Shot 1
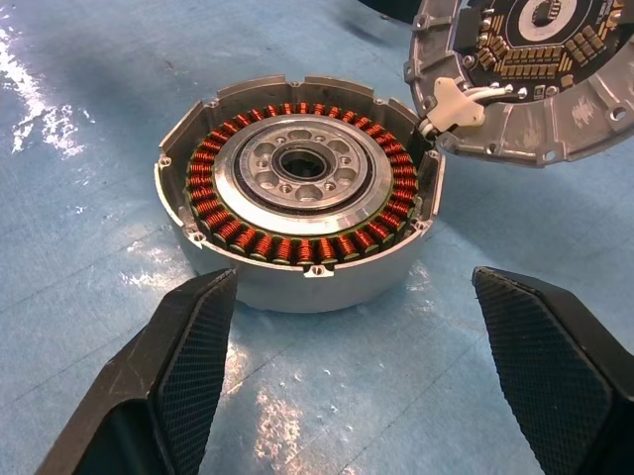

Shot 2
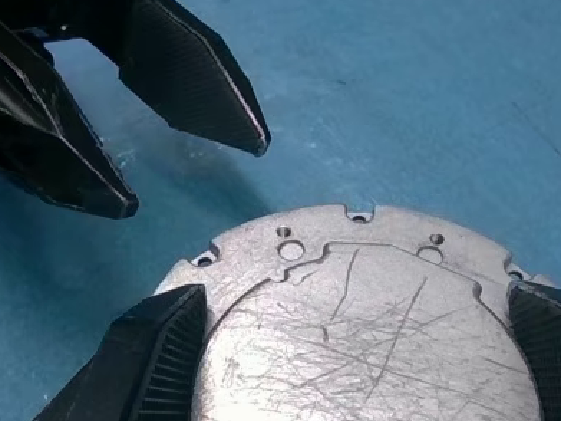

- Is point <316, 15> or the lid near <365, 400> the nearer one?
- the lid near <365, 400>
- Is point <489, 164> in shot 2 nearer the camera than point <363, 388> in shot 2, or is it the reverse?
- point <363, 388> in shot 2
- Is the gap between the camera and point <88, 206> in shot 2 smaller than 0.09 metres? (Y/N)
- N
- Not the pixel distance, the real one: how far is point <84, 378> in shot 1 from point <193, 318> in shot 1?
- 0.078 metres
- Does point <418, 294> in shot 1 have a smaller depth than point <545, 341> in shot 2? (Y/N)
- N
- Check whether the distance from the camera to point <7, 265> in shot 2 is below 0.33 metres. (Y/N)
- Y
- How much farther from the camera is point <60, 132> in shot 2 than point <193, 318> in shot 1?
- 0.032 metres
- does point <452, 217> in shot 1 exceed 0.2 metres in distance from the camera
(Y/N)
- N
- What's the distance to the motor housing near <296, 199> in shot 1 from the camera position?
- 0.131 metres
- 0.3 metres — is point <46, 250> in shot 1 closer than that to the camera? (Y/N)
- Y
